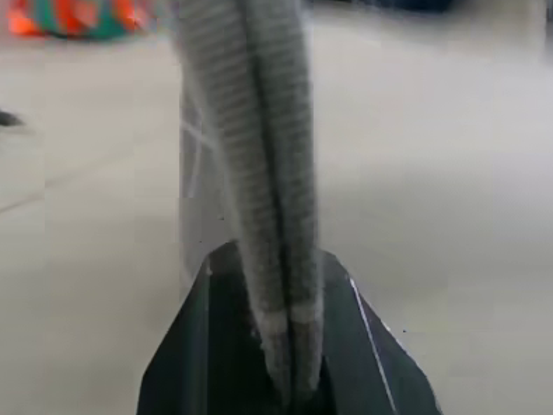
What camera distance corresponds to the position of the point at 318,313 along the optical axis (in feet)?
0.204

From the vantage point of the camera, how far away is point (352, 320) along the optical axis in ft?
0.223

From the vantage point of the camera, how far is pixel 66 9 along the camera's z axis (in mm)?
692

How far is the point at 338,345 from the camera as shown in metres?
0.064

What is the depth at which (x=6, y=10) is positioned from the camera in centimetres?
74.5
